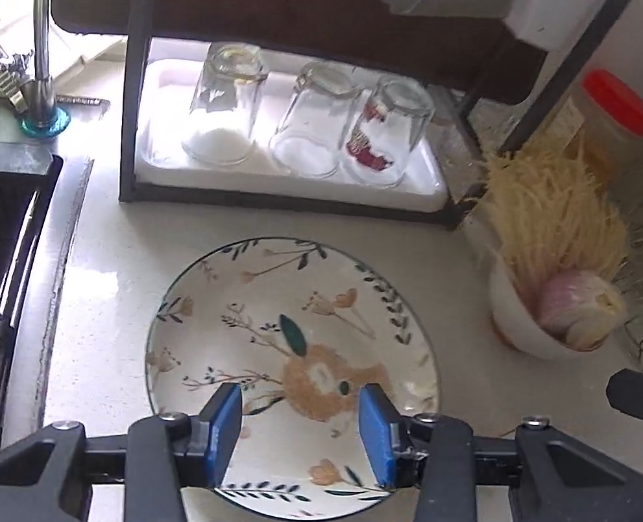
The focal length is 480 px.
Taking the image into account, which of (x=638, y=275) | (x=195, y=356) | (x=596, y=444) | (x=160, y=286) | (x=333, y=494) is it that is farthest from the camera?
(x=638, y=275)

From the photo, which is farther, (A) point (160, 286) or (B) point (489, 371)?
(B) point (489, 371)

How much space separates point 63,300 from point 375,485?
0.741ft

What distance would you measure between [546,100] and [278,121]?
220 millimetres

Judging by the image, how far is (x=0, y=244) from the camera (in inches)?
14.28

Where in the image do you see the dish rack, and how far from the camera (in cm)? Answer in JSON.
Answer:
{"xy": [302, 186], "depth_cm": 38.0}

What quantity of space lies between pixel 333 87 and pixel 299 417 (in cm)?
24.7

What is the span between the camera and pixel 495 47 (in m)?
0.371

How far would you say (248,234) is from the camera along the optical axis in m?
0.360

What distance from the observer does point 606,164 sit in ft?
1.572

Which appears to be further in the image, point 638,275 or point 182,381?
point 638,275

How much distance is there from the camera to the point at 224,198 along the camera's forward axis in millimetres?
362

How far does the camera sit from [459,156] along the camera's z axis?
432 mm

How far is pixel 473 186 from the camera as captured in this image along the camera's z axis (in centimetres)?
40.4

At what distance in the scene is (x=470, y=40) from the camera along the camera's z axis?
366 mm

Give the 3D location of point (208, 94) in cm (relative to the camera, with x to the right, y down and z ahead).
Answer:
(-8.7, -13.1, 36.1)

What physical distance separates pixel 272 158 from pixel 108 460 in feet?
1.118

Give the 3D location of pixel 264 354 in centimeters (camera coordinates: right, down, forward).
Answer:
(-3.6, 5.9, 30.3)

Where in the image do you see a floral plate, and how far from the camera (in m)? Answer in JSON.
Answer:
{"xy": [295, 329], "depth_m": 0.321}
